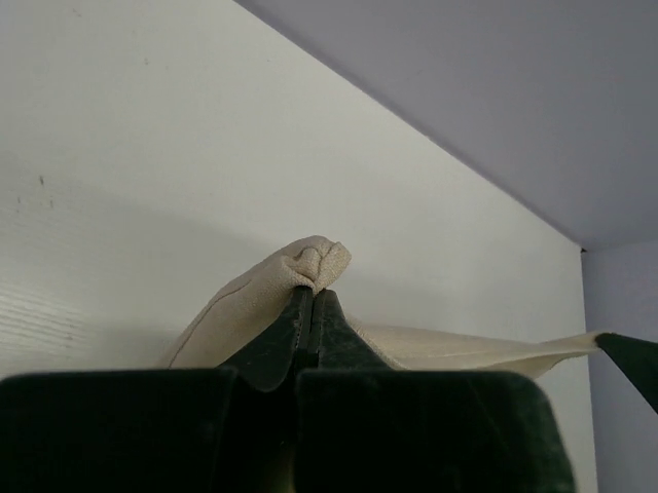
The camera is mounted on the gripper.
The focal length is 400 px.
### Which one is deeper in the image, pixel column 315, row 301 or pixel column 223, row 191?
pixel column 223, row 191

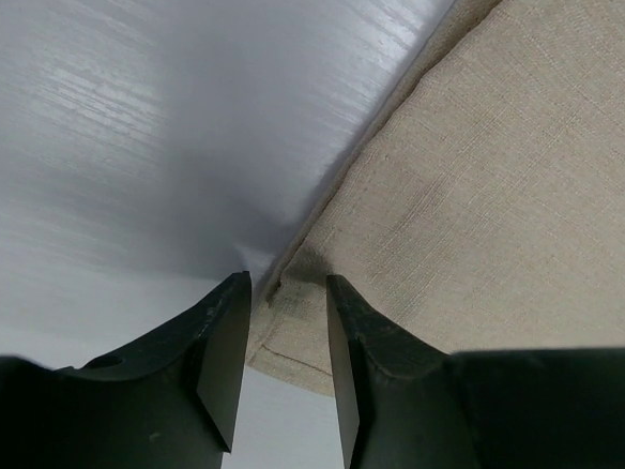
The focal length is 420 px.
### Which one is deeper in the image, pixel column 489, row 132 or pixel column 193, row 46?
pixel column 489, row 132

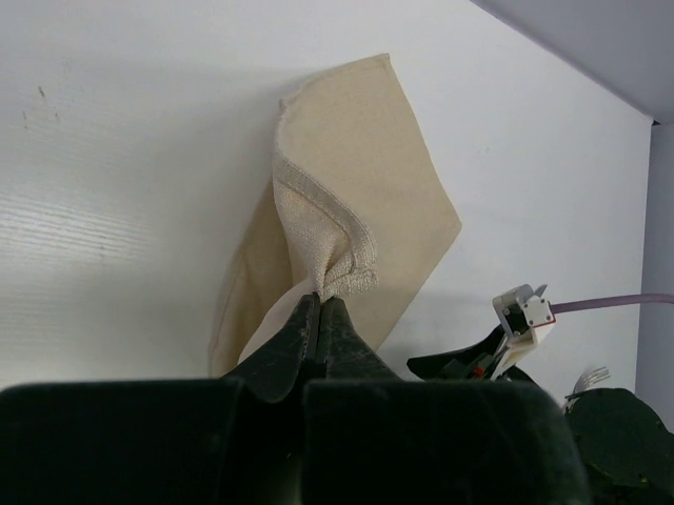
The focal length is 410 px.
### Which one is deeper in the image, pixel column 191, row 186 or pixel column 458, row 166?
pixel column 458, row 166

